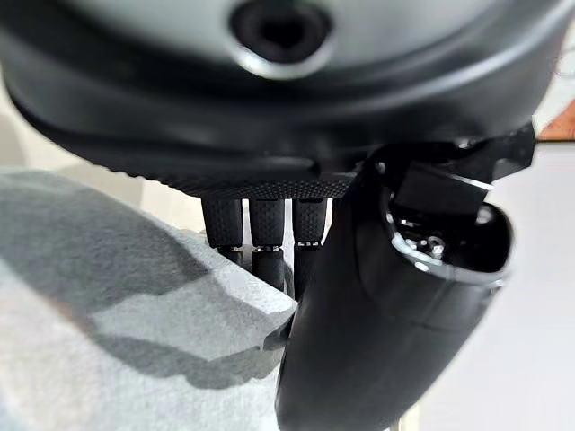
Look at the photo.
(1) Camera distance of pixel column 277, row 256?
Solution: 13.8 cm.
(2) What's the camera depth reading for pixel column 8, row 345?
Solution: 7.0 cm.
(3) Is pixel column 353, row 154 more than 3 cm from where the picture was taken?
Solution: Yes.
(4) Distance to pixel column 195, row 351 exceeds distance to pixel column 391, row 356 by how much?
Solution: 2.6 cm.
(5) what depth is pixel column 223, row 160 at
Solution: 6.2 cm.
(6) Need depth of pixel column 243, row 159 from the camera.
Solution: 6.3 cm.
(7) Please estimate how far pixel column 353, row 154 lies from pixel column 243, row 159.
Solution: 2.5 cm.
